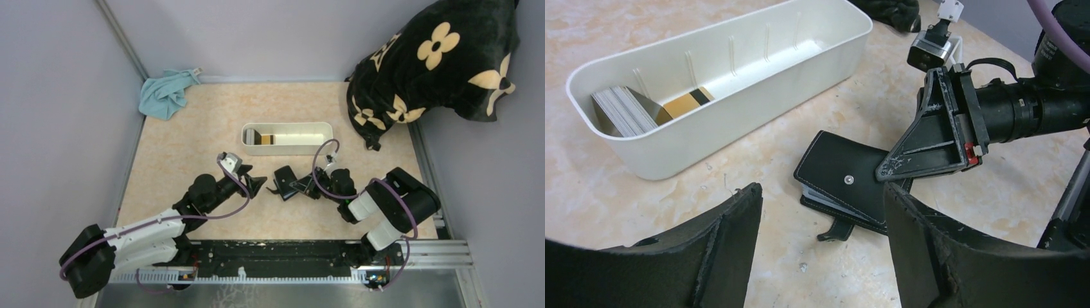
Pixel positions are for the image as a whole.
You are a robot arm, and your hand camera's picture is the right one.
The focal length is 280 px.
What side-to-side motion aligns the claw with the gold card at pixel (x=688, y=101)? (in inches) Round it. 6 inches to the left
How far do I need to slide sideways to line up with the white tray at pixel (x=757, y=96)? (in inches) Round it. 3 inches to the left
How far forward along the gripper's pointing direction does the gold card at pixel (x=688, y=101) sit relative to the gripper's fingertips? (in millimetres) around 182 millimetres
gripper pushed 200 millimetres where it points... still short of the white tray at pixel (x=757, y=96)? no
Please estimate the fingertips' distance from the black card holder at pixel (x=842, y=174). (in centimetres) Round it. around 12 centimetres
